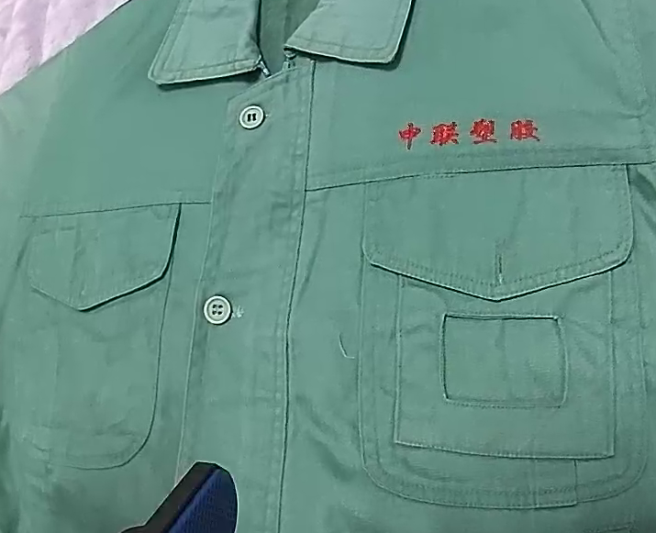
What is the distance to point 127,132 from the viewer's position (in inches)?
14.07

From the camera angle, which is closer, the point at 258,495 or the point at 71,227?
the point at 258,495

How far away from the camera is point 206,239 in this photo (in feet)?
1.03

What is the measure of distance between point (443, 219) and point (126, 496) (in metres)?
0.23

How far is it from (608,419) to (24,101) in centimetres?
46.9

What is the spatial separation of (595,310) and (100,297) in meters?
0.28

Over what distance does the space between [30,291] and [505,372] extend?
315 mm

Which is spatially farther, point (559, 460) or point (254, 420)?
point (254, 420)

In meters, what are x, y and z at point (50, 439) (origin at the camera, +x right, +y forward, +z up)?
(-0.183, 0.320, -0.102)

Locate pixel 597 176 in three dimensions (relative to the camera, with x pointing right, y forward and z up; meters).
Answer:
(0.124, 0.243, 0.044)

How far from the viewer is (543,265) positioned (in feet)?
0.81

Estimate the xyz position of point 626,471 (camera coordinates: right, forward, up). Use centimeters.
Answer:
(12.4, 20.7, -8.9)

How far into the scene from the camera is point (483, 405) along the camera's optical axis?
9.44 inches

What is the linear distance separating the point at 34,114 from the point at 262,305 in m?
0.27

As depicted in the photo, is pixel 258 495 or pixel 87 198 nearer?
pixel 258 495

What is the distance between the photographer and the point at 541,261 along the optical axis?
246 millimetres

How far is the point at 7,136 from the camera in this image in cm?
40.9

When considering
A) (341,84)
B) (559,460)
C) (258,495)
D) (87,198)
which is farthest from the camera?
(87,198)

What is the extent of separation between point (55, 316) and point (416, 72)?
269 mm

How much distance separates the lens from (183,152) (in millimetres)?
336

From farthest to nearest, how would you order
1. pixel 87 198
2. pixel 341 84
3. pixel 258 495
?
pixel 87 198 > pixel 341 84 > pixel 258 495

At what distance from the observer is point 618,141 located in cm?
24.1

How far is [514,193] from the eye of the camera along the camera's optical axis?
0.847 feet
